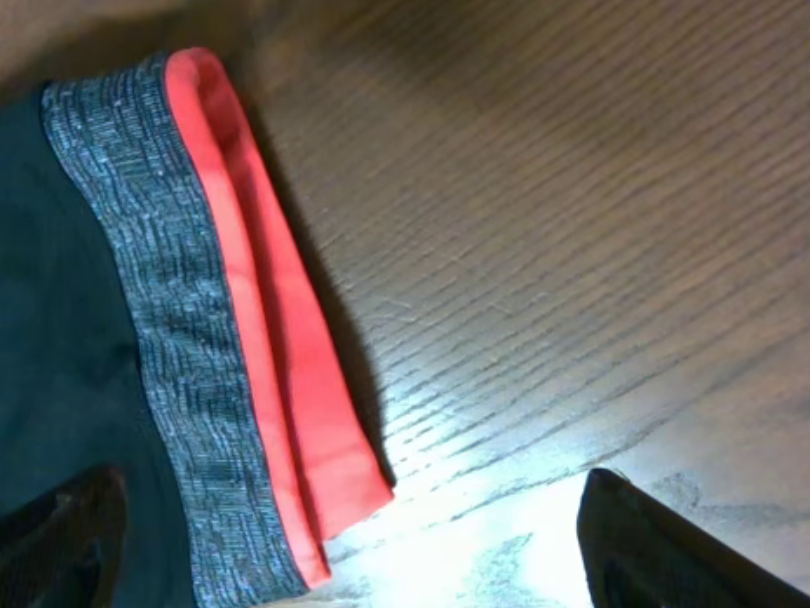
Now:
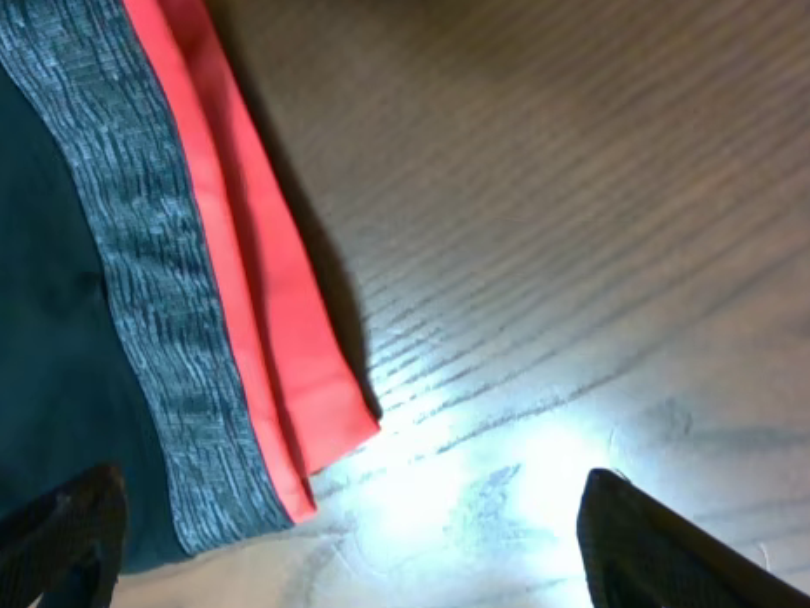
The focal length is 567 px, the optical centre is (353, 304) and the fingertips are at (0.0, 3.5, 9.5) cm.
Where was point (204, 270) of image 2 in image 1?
[233, 346]
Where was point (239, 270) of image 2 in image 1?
[266, 347]
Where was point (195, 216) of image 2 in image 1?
[227, 297]
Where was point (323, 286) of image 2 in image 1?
[343, 362]
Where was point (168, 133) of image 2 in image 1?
[204, 221]
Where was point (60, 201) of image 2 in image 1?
[101, 279]
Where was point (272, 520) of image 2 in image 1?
[289, 586]
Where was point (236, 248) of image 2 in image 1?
[263, 326]
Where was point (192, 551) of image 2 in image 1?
out of view
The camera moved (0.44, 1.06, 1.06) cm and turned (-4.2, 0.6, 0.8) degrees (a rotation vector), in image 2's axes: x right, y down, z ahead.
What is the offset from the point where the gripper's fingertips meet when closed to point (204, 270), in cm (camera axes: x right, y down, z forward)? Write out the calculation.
In image 1: (233, 346)
Lens distortion: small
Without the rotation = (233, 346) rotated by (4.2, -0.6, -0.8) degrees = (227, 306)
Parallax in y = 306 − 270 = 36 px
Pixels from centre = 306 − 304 = 2 px
Depth = (focal length × move down − pixels from centre × move ahead) ÷ parallax = (567 × 1.06 − 2 × 1.06) ÷ 36 = (601.02 − 2.12) ÷ 36 = 598.9 ÷ 36 = 16.6 cm
Right of the camera = (x − centre x) × depth ÷ focal length = (204 − 353) × 16.6 ÷ 567 = -4.4 cm
Down from the camera = (y − centre y) × depth ÷ focal length = (270 − 304) × 16.6 ÷ 567 = -1.0 cm
From the fingertips = (right, down, depth) − fingertips = (-4.4, -1.0, 16.6) − (0.0, 3.5, 9.5) = (-4.4, -4.5, 7.1) cm
Between the fingers? no
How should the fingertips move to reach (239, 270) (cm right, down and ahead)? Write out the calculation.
In image 1: (266, 347)
Lens distortion: small
Without the rotation = (266, 347) rotated by (4.2, -0.6, -0.8) degrees = (260, 307)
Parallax in y = 307 − 270 = 37 px
Pixels from centre = 307 − 304 = 3 px
Depth = (focal length × move down − pixels from centre × move ahead) ÷ parallax = (567 × 1.06 − 3 × 1.06) ÷ 37 = (601.02 − 3.18) ÷ 37 = 597.84 ÷ 37 = 16.2 cm
Right of the camera = (x − centre x) × depth ÷ focal length = (239 − 353) × 16.2 ÷ 567 = -3.3 cm
Down from the camera = (y − centre y) × depth ÷ focal length = (270 − 304) × 16.2 ÷ 567 = -1.0 cm
From the fingertips = (right, down, depth) − fingertips = (-3.3, -1.0, 16.2) − (0.0, 3.5, 9.5) = (-3.3, -4.5, 6.7) cm
Between the fingers? no
